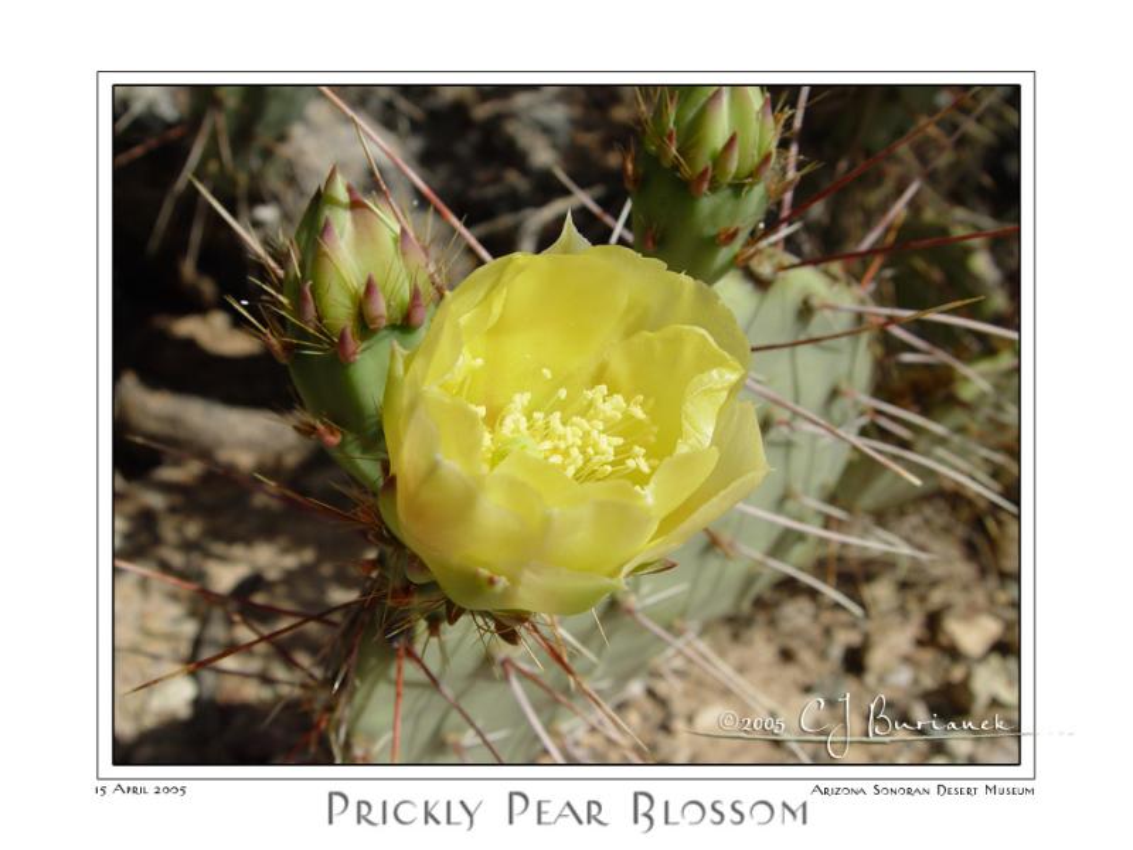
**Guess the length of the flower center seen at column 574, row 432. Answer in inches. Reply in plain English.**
Best guess, 1.3 in.

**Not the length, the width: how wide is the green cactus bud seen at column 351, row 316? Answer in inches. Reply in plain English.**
About 1.0 in.

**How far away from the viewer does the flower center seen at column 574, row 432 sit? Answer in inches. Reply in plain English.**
It's roughly 13.0 in from the lens.

